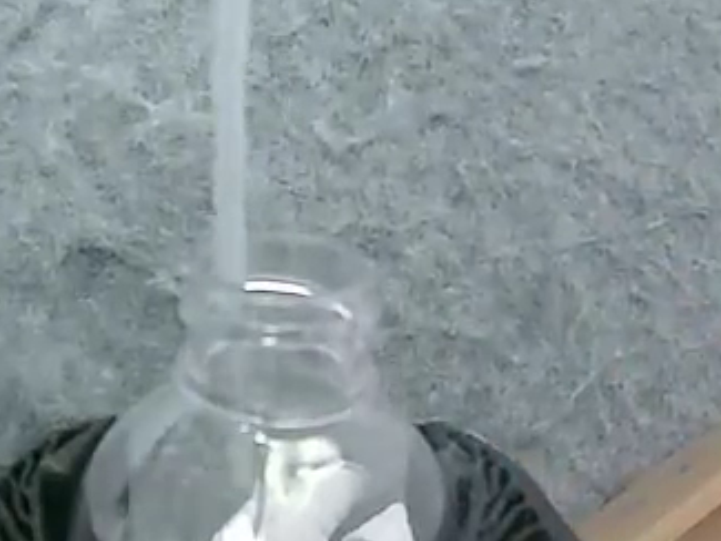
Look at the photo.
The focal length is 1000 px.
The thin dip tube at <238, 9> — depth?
roughly 28.8 cm

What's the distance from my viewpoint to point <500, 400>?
roughly 26.8 cm

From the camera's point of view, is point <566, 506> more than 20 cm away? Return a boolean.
true

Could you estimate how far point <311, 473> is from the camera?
roughly 12.3 cm

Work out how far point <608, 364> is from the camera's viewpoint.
roughly 29.0 cm

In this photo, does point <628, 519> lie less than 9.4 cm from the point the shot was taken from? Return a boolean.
false

